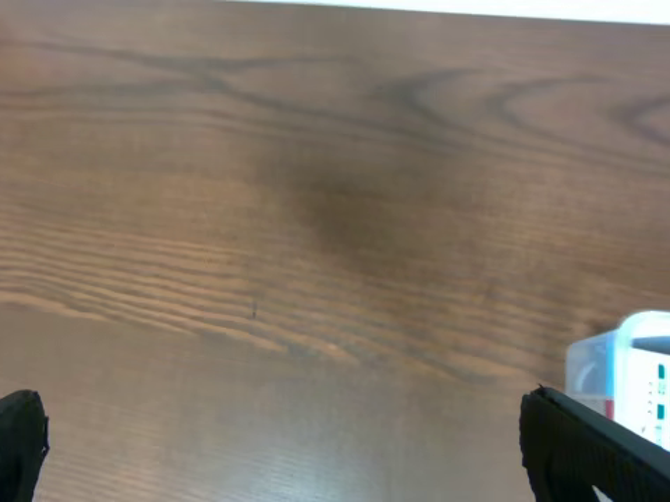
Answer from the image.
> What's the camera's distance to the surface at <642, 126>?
42.3 cm
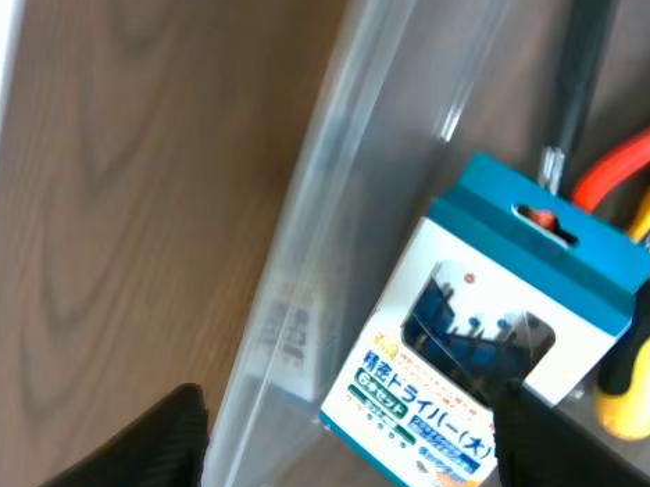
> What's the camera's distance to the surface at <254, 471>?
28.1 cm
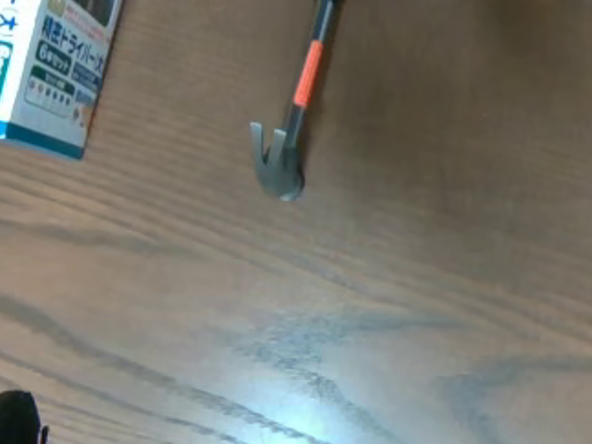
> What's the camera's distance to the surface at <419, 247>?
30.6 cm
